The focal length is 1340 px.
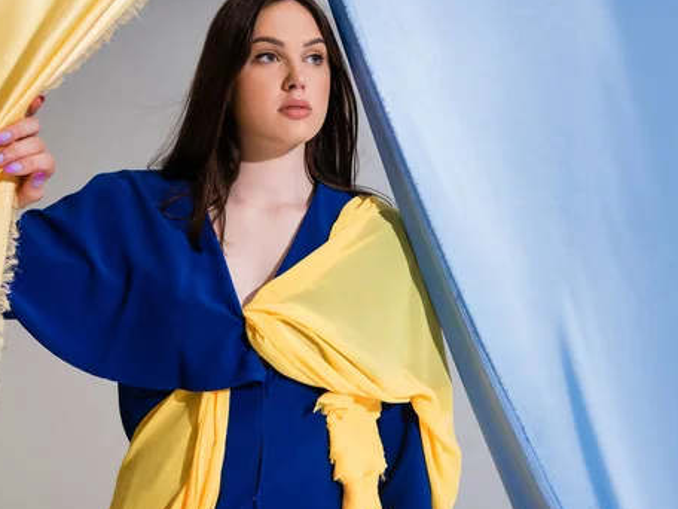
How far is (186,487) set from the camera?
1564 millimetres

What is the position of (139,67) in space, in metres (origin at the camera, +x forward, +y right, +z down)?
(2.54, -0.38, -0.35)

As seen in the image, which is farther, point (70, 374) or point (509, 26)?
point (70, 374)

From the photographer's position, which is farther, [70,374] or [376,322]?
[70,374]

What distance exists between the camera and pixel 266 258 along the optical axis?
1659 mm

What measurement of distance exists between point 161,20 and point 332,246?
3.43ft

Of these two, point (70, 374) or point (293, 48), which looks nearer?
point (293, 48)

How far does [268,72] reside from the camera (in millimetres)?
1656

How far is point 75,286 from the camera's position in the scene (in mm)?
1579

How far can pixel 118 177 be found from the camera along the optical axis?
5.50ft

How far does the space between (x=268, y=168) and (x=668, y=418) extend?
1.91 feet

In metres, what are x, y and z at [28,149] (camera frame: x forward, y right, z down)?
(1.44, -0.33, -0.11)

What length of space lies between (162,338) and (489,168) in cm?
43

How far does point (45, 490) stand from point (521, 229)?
4.86 ft

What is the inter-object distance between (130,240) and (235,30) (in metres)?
0.30

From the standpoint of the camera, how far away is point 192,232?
1.63 meters

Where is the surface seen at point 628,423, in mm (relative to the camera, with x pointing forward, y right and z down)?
(1523, 331, 193)

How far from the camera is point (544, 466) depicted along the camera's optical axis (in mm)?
1512

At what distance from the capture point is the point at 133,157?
2540mm

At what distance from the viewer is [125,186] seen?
1.67 metres

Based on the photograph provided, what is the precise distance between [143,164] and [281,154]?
2.94ft
